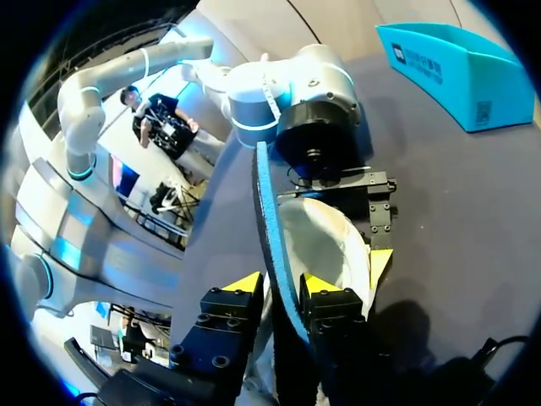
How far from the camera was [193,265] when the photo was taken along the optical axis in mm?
353

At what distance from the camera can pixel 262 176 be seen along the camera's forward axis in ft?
0.355

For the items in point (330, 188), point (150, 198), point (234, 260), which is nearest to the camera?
point (330, 188)

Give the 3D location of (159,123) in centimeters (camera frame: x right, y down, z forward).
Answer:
(-112.3, -76.9, 120.9)

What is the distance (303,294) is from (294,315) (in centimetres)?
1.4

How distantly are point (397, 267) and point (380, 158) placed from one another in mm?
157

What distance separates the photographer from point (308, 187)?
0.182 meters

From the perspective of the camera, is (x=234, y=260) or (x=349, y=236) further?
(x=234, y=260)

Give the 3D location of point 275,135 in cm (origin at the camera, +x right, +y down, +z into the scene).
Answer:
(-1.4, -14.1, 32.8)

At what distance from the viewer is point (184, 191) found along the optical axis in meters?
2.174

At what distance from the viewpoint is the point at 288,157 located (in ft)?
0.507

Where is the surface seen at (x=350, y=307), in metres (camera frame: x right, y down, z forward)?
(0.033, 0.048, 0.073)

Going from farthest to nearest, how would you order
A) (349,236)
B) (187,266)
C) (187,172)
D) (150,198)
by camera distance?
(187,172) > (150,198) > (187,266) > (349,236)

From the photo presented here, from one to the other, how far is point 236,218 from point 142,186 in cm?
264.5

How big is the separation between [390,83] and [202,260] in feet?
1.990

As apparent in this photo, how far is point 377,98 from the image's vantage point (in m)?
0.294

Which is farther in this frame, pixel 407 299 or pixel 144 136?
pixel 144 136

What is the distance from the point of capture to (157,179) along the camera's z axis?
7.319 ft

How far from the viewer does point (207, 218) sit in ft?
1.348

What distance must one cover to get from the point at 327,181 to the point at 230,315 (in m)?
0.143

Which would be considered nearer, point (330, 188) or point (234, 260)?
point (330, 188)

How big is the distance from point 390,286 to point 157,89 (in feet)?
7.695

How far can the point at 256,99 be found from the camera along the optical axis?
228 millimetres
